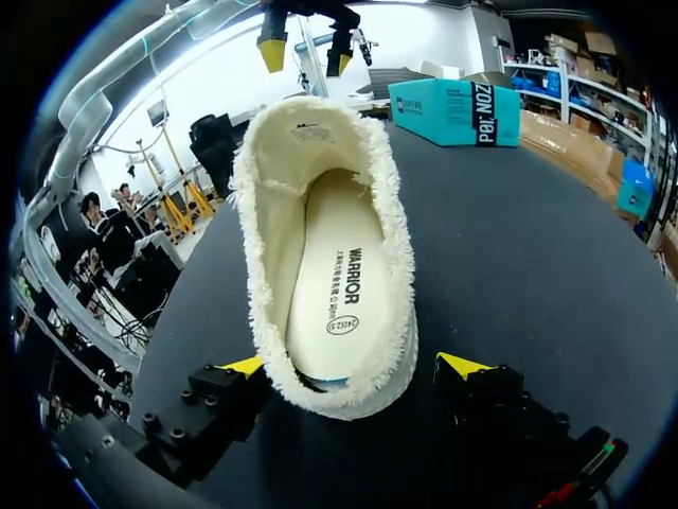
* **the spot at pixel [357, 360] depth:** 3 in.
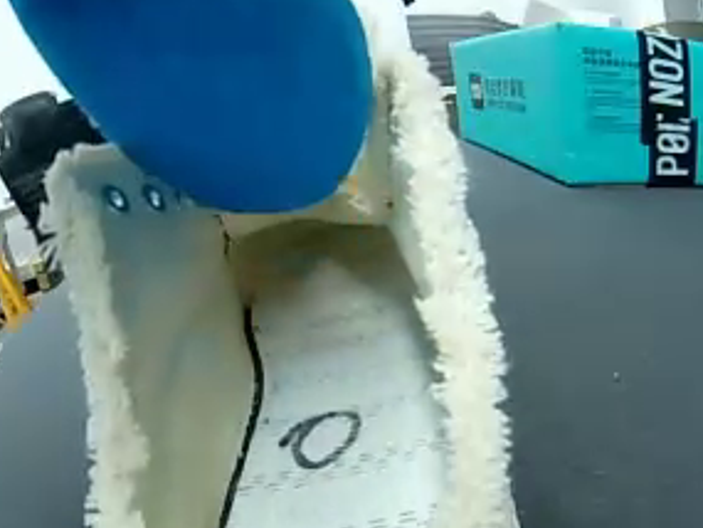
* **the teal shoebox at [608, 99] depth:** 16 in.
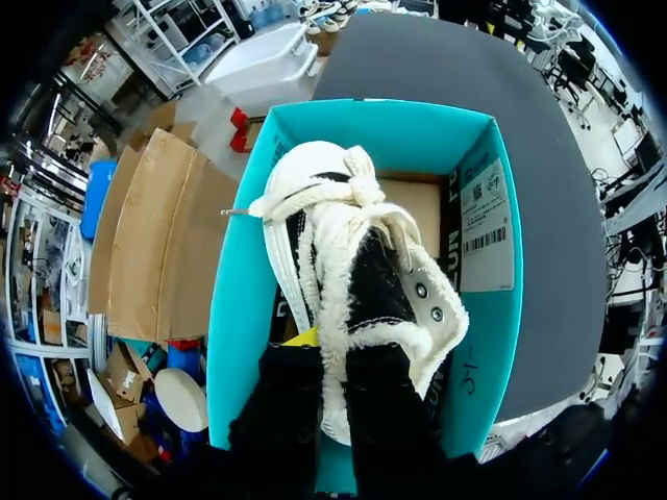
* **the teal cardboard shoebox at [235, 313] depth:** 6 in.
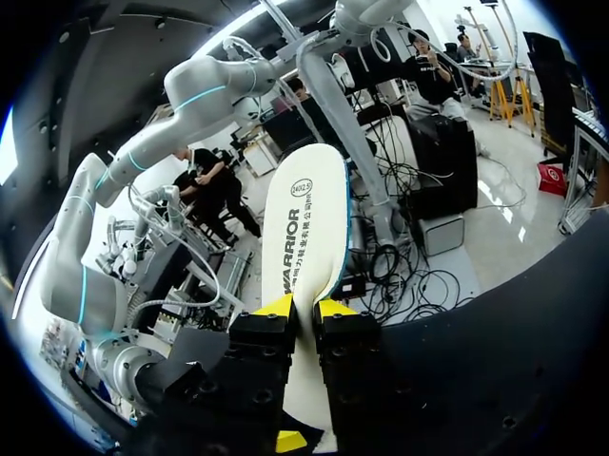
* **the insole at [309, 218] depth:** 5 in.
